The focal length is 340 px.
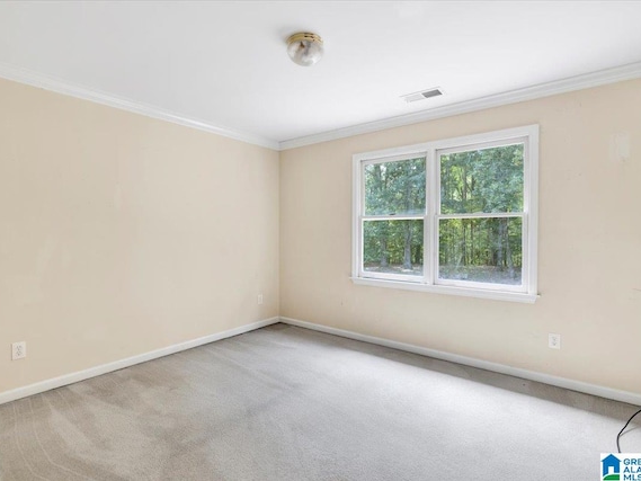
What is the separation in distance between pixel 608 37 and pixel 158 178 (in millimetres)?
3663

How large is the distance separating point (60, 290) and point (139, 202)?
992mm

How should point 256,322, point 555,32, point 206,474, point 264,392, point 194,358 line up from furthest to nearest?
point 256,322 → point 194,358 → point 264,392 → point 555,32 → point 206,474

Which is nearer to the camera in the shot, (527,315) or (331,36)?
(331,36)

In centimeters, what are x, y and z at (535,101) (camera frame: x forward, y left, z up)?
(294, -180, 116)

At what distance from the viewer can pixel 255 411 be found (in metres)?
2.41

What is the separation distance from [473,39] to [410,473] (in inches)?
101

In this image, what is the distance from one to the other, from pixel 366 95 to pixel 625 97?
6.27ft

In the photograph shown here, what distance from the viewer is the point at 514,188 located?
311cm

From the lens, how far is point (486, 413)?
7.94 ft

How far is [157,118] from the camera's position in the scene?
132 inches

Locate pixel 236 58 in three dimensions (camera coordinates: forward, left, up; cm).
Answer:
(238, 59, 127)

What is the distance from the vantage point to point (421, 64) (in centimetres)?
252

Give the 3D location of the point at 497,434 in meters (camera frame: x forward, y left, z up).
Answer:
(2.18, -1.10, -1.21)

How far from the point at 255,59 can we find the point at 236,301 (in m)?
2.75

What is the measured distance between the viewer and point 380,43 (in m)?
2.23

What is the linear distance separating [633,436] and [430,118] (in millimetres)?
2885

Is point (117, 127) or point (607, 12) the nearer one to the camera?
point (607, 12)

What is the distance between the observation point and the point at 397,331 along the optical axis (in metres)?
3.75

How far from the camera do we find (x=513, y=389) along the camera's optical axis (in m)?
2.81

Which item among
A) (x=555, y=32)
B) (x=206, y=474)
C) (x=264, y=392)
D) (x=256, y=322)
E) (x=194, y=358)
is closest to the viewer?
(x=206, y=474)

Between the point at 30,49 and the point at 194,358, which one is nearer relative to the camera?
the point at 30,49

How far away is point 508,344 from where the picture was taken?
3090 mm
